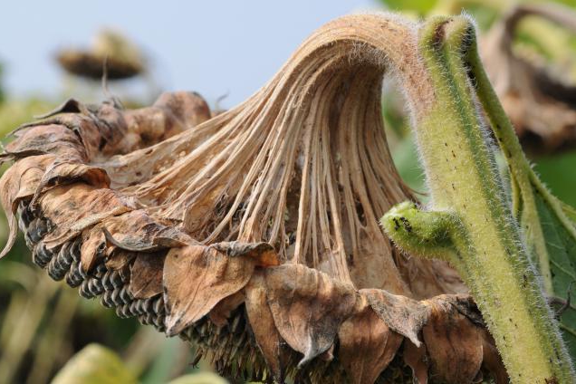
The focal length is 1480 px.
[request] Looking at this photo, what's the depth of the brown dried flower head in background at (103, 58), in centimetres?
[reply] 250.7 cm
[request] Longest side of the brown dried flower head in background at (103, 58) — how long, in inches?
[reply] 5.9 in
